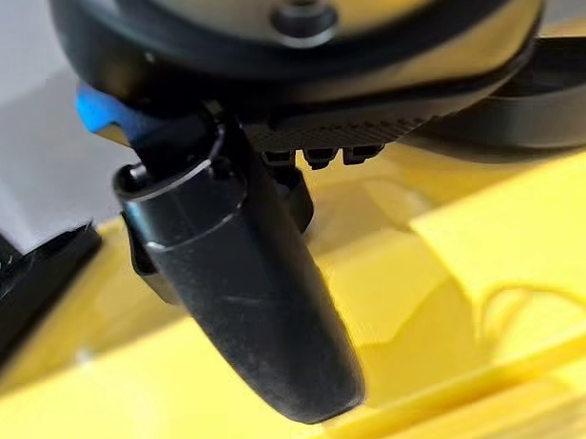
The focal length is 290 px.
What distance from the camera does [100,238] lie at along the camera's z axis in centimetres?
41.5

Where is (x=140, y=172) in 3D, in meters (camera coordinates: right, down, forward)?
(-0.033, -0.010, 0.062)

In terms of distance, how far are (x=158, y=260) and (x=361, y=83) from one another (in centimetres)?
5.5

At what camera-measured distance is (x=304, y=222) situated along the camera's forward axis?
0.22 metres

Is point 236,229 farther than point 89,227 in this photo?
No

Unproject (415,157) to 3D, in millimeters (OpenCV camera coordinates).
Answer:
(111, -57, 265)

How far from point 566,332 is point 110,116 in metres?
0.16

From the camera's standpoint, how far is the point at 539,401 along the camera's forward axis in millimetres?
99

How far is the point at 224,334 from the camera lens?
0.07 m

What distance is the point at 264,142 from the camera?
0.07m

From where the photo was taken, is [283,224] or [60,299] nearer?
[283,224]

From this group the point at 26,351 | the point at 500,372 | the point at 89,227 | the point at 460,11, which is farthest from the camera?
the point at 89,227

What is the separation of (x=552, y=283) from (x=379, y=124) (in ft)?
0.40

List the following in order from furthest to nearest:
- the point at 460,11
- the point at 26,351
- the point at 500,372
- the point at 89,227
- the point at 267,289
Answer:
the point at 89,227 > the point at 26,351 > the point at 500,372 > the point at 267,289 > the point at 460,11

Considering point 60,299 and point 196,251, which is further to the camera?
point 60,299

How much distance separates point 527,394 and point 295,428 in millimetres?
86

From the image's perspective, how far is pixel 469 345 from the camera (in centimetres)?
11.8

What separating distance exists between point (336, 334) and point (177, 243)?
0.05 m

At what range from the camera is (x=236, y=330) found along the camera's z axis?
2.69 inches

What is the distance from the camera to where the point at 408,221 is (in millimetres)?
196

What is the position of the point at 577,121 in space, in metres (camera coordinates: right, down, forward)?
(0.161, -0.056, 0.164)

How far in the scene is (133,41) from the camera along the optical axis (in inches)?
1.80
